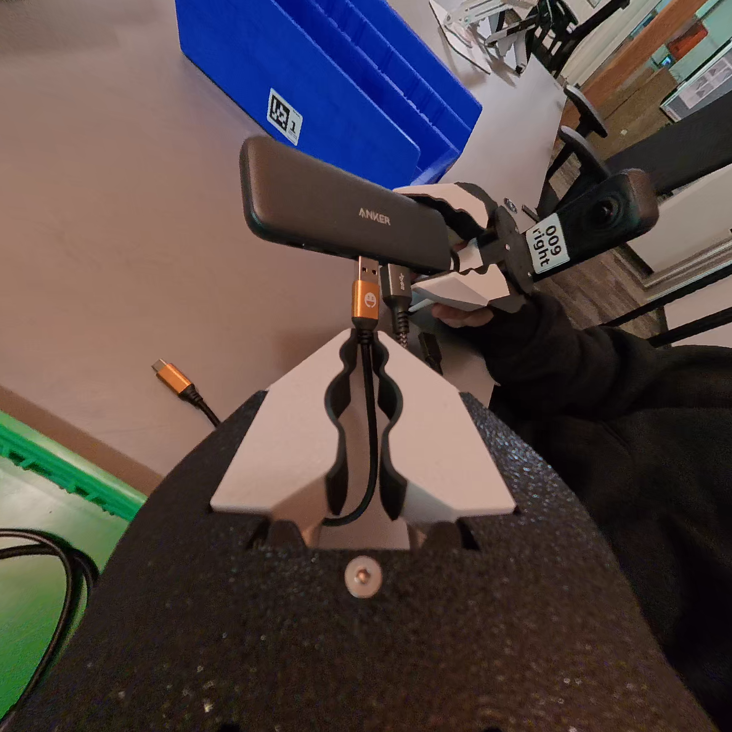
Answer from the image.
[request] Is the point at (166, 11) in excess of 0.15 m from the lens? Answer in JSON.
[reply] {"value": true}
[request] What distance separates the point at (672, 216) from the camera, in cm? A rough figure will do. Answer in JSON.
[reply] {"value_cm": 300}
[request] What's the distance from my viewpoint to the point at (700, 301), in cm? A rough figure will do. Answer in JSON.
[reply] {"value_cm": 280}
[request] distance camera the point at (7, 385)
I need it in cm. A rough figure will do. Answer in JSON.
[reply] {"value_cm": 17}
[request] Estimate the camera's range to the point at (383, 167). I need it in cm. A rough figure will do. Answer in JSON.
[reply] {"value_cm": 30}
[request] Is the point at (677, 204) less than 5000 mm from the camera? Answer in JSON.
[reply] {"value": true}
